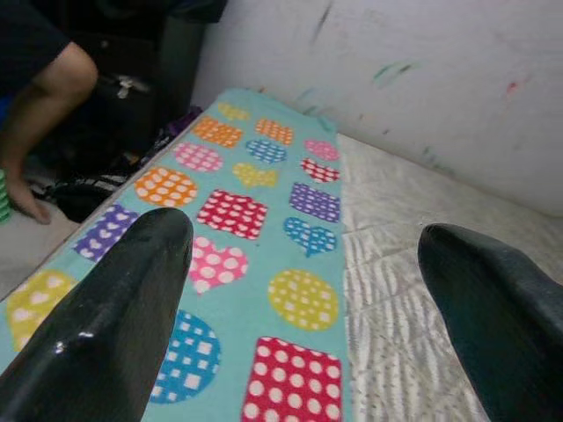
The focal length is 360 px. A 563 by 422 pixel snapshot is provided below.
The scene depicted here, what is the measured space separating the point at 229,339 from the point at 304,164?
633mm

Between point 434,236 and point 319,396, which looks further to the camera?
point 319,396

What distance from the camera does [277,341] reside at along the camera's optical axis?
529mm

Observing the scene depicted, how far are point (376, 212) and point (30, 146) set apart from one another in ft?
3.074

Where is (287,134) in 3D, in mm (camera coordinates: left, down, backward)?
(3, -245, -1153)

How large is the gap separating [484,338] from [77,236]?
0.599 meters

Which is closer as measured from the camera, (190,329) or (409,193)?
(190,329)

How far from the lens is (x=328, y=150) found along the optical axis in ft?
3.874

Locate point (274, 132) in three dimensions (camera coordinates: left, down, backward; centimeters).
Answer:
(4.4, -24.9, -113.4)

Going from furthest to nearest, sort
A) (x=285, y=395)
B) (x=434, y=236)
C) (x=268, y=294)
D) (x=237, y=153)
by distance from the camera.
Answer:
(x=237, y=153) > (x=268, y=294) > (x=285, y=395) > (x=434, y=236)

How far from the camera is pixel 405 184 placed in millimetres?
1210

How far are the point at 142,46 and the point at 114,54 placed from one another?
0.089 m

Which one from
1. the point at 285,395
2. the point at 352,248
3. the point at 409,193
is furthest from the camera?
the point at 409,193

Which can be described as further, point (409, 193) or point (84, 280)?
point (409, 193)

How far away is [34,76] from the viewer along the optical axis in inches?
32.50

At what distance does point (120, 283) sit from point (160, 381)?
430mm

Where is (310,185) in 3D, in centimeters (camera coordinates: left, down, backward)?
(-5.8, -6.6, -95.0)

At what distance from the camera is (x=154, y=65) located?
103.1 cm

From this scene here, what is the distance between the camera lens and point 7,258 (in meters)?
0.922

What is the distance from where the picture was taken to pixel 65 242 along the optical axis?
53.4 cm

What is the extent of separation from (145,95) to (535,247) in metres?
1.330

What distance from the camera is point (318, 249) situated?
0.744 meters

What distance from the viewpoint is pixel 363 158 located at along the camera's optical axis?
1259 mm
